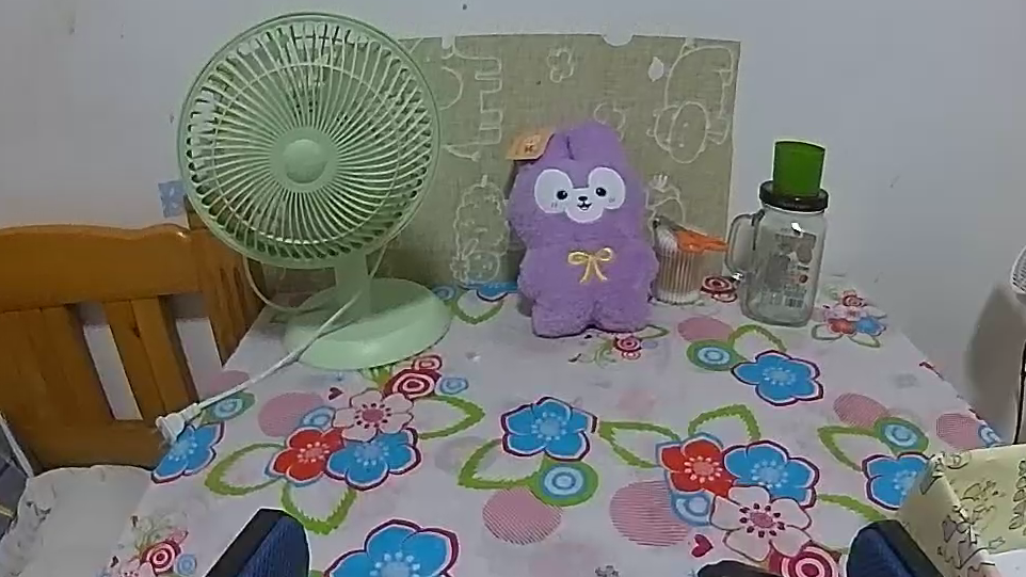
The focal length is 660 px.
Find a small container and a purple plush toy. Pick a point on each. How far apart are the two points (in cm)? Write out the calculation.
Small container: pixel (687, 267), depth ≈ 70.4 cm
Purple plush toy: pixel (582, 235), depth ≈ 63.5 cm
Gap in the image plane ≈ 11.7 cm
Depth gap = 70.4 − 63.5 = 6.9 cm
Total distance = √(gap in the image plane² + depth gap²) = √(11.7² + 6.9²) = 13.6 cm
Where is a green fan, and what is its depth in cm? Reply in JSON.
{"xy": [314, 181], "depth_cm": 46.9}
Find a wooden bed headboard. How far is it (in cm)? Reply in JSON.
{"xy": [36, 320], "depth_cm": 67.6}
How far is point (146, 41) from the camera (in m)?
0.585
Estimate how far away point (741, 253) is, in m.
0.759
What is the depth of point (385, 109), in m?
0.471
